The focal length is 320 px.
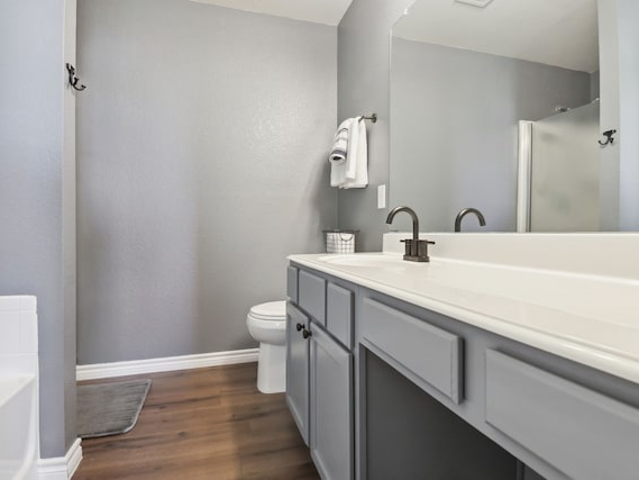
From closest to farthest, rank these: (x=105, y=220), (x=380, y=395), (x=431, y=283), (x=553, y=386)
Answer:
(x=553, y=386), (x=431, y=283), (x=380, y=395), (x=105, y=220)

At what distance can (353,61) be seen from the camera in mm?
2195

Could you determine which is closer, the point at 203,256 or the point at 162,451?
the point at 162,451

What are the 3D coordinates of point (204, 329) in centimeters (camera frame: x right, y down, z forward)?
(-79, 62, 221)

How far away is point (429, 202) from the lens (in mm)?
1475

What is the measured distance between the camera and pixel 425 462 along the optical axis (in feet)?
2.90

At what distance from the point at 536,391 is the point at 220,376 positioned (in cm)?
206

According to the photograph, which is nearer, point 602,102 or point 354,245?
point 602,102

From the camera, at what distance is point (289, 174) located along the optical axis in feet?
7.76

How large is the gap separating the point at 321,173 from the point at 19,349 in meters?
1.92

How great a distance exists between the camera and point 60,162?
120 centimetres

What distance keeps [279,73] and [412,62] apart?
3.70 ft

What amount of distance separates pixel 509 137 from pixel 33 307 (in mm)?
1786

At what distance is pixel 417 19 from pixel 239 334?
84.3 inches

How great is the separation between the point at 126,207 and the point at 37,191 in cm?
87

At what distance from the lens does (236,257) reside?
2.28 meters

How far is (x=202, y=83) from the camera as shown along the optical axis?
217 cm

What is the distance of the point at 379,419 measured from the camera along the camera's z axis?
33.1 inches

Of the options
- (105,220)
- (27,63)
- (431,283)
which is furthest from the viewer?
(105,220)

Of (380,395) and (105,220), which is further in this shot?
(105,220)

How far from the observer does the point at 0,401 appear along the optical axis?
99cm

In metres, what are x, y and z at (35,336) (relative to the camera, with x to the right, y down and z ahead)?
(-1.05, 0.36, 1.17)

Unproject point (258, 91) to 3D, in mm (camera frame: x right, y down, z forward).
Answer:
(-435, -1059, 2284)
